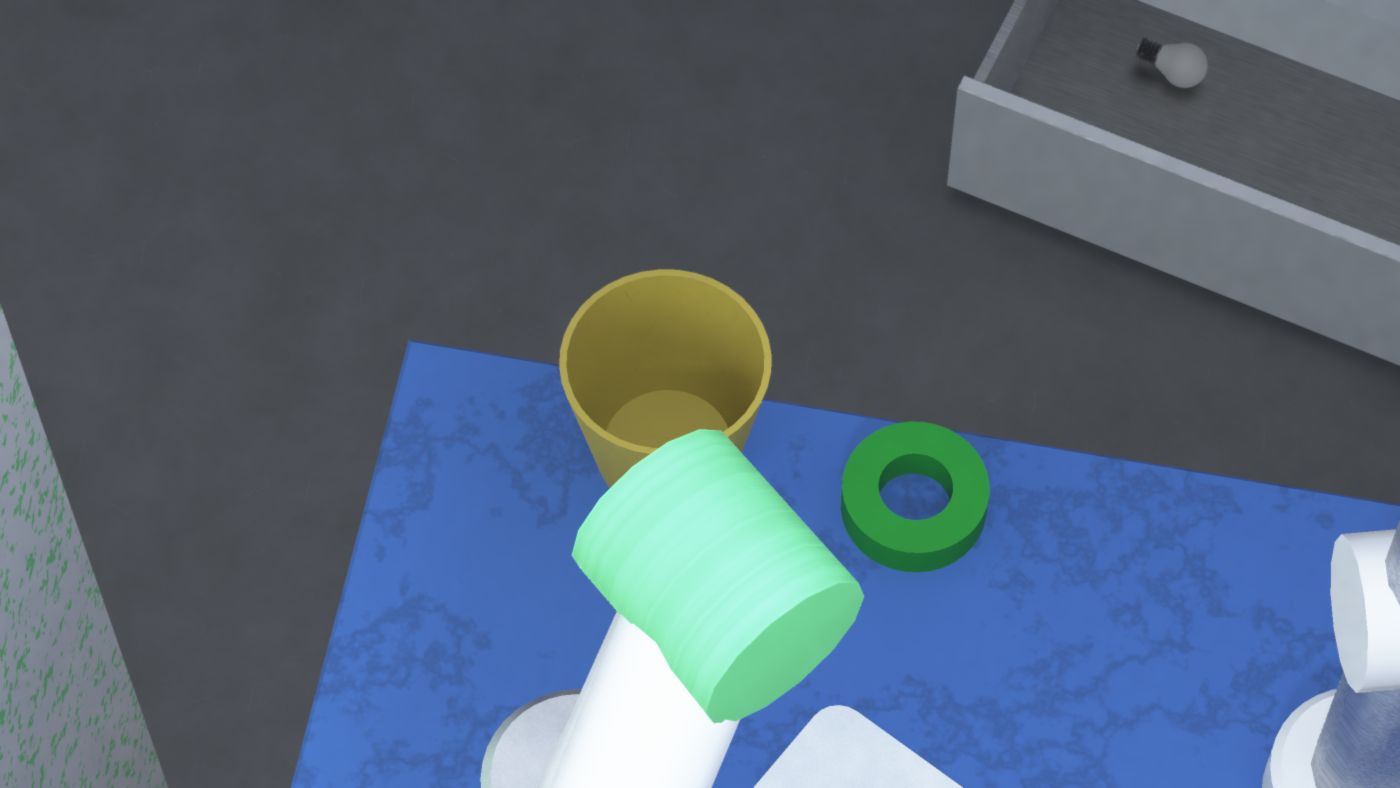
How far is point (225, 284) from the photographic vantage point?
261.0 cm

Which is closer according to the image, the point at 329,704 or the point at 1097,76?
the point at 329,704

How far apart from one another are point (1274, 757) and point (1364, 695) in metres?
0.109

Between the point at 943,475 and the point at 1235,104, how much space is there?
1171mm

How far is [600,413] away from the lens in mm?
1568

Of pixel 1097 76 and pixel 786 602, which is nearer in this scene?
pixel 786 602

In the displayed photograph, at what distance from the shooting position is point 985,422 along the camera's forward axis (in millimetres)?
2554

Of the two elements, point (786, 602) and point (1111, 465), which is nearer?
point (786, 602)

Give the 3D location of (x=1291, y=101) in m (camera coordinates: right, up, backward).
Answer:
(0.437, 0.216, -2.669)

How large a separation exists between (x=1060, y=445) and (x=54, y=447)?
70.9 centimetres

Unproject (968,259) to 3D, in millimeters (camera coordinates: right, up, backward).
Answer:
(195, 97, -2618)

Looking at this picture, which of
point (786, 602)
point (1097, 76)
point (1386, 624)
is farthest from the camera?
point (1097, 76)

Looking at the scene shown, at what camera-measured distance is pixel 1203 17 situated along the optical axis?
2524mm

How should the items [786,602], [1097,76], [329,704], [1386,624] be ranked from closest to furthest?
[786,602], [1386,624], [329,704], [1097,76]

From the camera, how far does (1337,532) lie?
1.559 meters

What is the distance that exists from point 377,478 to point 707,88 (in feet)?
3.797

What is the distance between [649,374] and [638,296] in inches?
2.14

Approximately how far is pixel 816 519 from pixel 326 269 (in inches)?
43.73

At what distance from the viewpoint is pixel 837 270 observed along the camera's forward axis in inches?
102.92

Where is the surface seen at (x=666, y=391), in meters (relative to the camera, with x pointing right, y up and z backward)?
(-0.015, 0.001, -1.588)

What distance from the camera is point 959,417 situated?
255.6 centimetres

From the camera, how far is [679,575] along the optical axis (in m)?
1.084

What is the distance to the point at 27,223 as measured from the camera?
8.646 ft
